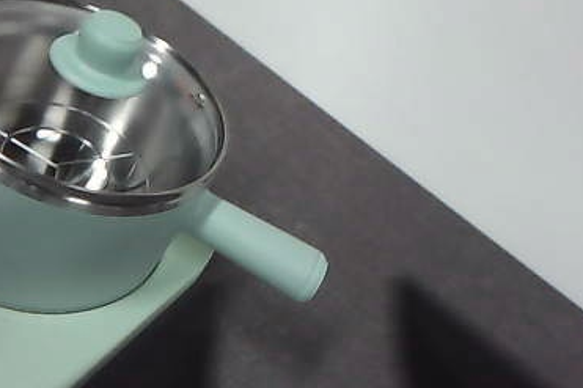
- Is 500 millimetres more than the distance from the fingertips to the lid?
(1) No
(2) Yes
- (2)
